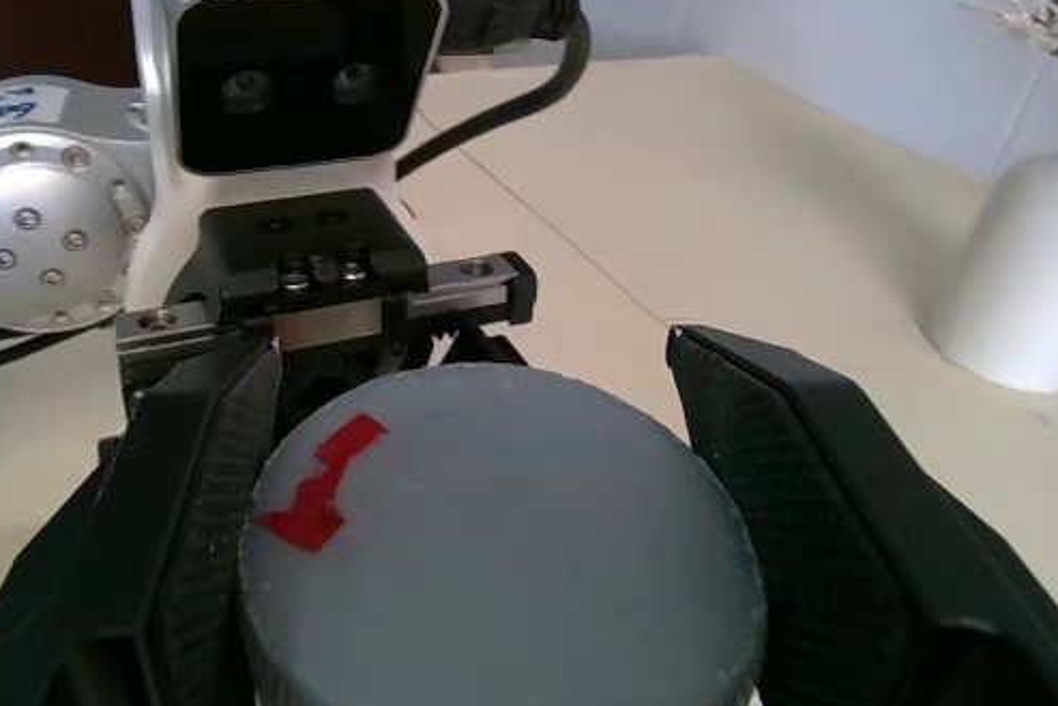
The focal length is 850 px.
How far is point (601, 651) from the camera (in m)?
0.068
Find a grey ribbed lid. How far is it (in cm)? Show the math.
Pixel: (492, 584)
Endpoints: (241, 582), (760, 582)
Size in pixels = 760 - 241 = 519 px
True size ~ 4.6 cm
Depth = focal length * true size / size in pixels = 850 * 4.6 / 519 = 7.5 cm
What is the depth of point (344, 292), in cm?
14.3
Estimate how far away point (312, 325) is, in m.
0.144
